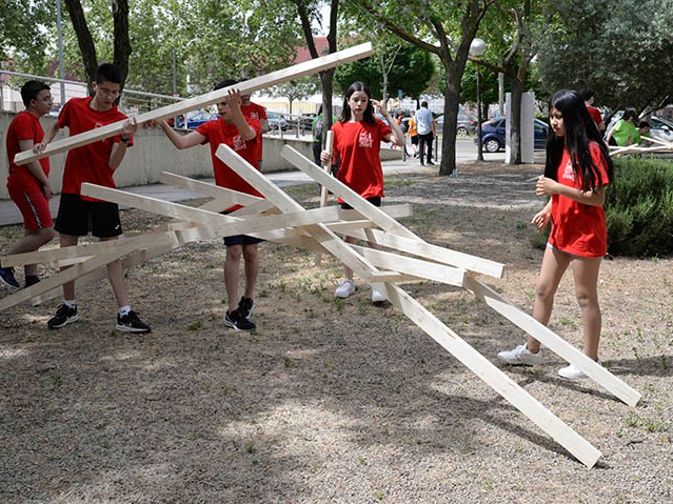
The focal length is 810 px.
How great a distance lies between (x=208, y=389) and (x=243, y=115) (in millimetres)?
1838

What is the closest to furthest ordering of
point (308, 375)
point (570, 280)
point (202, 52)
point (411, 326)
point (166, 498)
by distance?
point (166, 498), point (308, 375), point (411, 326), point (570, 280), point (202, 52)

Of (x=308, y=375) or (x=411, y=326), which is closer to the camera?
(x=308, y=375)

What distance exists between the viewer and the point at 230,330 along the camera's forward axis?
575 centimetres

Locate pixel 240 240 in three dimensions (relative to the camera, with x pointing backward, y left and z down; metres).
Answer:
(-5.36, 0.63, -0.08)

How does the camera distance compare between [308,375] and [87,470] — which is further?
[308,375]

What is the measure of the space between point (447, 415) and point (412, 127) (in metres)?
21.5

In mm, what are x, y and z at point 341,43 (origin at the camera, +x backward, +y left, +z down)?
(-45911, -301, -11782)

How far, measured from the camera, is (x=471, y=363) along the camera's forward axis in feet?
12.7

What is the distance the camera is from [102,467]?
11.8 feet

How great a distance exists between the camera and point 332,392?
4564 millimetres

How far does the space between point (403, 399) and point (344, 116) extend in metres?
2.87

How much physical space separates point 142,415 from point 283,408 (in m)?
0.73

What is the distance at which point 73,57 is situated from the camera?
52.1 metres

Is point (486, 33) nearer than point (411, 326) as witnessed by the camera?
No

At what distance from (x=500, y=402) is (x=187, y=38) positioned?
47.5 m

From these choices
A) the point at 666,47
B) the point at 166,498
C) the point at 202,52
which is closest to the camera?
the point at 166,498

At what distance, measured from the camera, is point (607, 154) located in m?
4.37

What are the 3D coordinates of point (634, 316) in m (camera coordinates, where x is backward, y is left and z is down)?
(-6.18, -2.29, 0.49)

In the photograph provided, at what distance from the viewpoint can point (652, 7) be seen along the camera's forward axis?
21.9 metres

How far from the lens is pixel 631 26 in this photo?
72.0 feet

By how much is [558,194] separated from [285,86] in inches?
2453

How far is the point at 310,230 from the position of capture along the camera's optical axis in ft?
13.9
